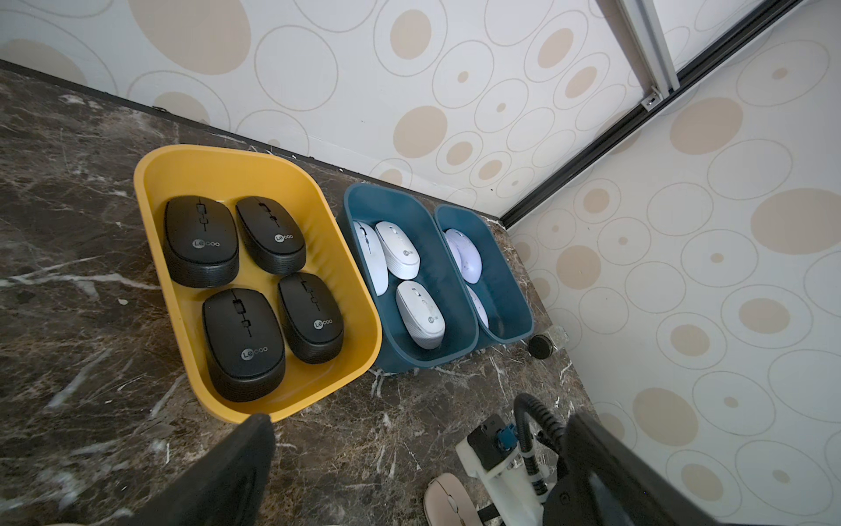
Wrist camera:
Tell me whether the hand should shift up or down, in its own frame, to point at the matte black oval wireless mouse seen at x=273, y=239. down
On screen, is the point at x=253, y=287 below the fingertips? no
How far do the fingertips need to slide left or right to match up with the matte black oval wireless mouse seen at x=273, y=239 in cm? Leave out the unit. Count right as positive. -15.4
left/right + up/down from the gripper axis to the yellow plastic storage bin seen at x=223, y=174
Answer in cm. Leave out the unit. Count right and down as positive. [-20.3, -2.6]
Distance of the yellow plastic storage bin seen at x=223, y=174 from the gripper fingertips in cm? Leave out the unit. 32.5
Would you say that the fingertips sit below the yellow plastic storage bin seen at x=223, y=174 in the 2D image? yes
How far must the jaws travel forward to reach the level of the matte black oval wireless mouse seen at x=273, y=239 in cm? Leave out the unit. 23.0
